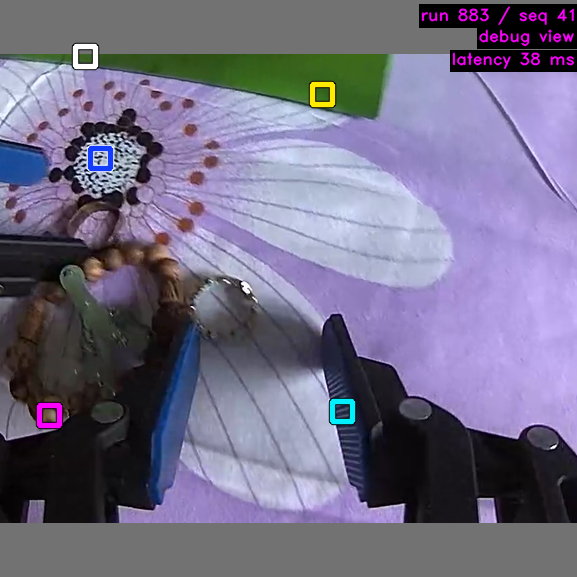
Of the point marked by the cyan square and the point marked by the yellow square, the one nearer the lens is the point marked by the cyan square.
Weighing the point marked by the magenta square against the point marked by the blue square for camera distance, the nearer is the point marked by the magenta square.
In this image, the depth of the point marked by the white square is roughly 18.5 cm.
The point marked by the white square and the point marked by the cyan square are 20.9 cm apart.
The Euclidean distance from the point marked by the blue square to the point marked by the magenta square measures 10.7 cm.
